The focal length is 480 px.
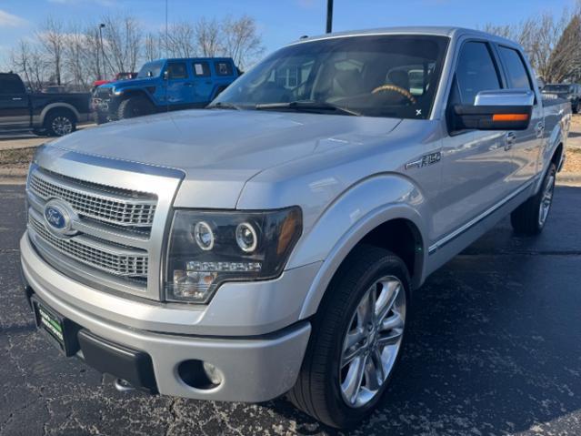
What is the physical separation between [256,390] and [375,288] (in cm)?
78

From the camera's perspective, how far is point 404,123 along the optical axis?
99.4 inches

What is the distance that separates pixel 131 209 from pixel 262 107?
1.56 m

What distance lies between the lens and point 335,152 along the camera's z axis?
200 cm

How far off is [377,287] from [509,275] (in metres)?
2.38

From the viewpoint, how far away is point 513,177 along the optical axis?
3.87 meters

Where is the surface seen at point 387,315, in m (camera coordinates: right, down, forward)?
(0.50, 0.50, 2.44)

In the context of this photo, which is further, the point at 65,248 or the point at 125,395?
the point at 125,395

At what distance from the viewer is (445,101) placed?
272cm

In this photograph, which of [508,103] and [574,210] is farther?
[574,210]

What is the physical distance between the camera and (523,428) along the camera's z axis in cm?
226

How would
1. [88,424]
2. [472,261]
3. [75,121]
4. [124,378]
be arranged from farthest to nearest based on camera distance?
[75,121], [472,261], [88,424], [124,378]

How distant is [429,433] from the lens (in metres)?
2.22

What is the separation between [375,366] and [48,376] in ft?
5.88

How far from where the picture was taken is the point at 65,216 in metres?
1.95

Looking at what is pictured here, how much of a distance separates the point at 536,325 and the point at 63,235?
2.98m

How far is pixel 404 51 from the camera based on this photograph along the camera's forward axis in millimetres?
2997

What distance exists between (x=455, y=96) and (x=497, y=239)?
9.11 feet

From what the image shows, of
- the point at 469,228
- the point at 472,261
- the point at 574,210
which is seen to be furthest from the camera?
the point at 574,210

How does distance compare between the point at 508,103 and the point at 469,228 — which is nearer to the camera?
the point at 508,103

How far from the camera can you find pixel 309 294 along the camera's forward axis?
5.76 ft

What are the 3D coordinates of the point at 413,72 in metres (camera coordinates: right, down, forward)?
(0.73, -0.87, 2.85)

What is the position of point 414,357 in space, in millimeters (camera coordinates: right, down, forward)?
(735, 826, 2835)
